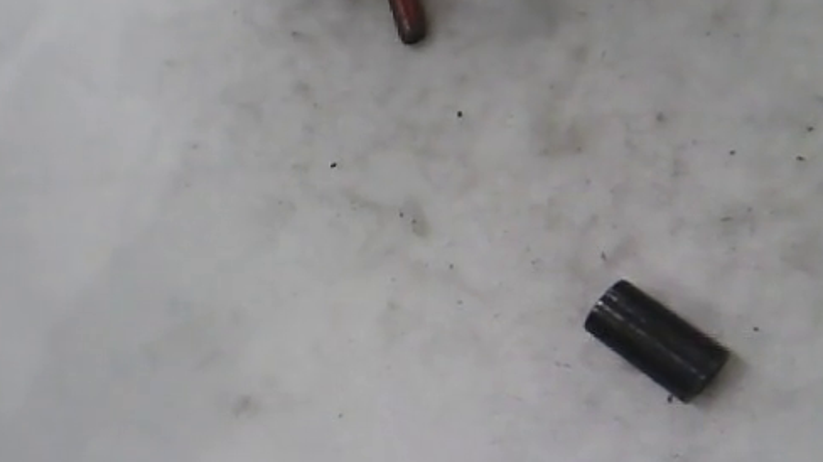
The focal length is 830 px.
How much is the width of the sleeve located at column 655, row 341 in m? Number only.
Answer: 0.017
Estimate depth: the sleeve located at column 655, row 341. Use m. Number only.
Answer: 0.222
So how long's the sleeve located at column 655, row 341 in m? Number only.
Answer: 0.036
